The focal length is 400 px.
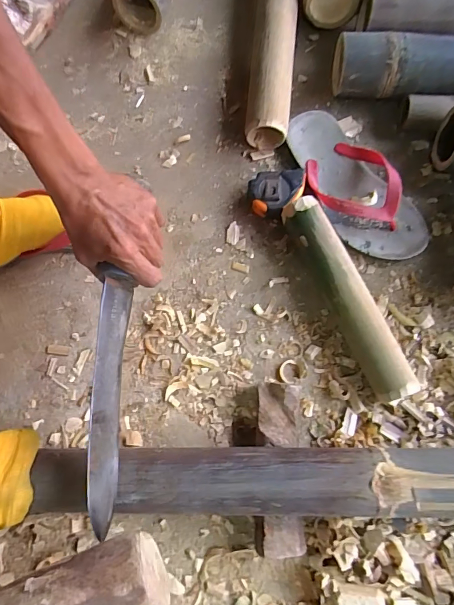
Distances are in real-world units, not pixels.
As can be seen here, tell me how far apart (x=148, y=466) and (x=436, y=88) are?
1.761 ft

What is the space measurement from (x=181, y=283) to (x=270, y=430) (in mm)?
202

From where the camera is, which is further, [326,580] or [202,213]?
[202,213]

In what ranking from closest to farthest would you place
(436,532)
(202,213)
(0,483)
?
(0,483) < (436,532) < (202,213)

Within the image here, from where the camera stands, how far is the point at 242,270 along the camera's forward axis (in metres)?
0.496

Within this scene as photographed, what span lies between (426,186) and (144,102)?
1.291 ft

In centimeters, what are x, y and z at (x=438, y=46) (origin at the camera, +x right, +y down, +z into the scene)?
(25.0, -30.3, 48.0)

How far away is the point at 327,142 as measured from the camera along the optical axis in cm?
51.7

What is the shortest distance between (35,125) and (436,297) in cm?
44.7

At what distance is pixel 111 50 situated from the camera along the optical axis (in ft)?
1.907

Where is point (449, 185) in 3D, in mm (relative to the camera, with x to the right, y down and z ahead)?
(278, -146, 509)

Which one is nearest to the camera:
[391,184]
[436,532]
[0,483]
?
[0,483]

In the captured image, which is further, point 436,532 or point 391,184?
point 391,184

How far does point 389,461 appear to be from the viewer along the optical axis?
1.184 feet

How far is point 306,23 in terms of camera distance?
0.554 meters

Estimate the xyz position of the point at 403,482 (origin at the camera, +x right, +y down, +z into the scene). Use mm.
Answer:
(152, 155, 350)

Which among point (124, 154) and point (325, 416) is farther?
point (124, 154)

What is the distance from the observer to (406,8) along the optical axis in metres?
0.486

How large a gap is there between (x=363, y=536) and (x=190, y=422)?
0.676ft

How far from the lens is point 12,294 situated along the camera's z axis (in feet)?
1.603

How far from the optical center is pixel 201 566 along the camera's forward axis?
1.343ft

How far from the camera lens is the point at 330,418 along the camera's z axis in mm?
448

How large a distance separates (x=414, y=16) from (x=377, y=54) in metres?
0.073
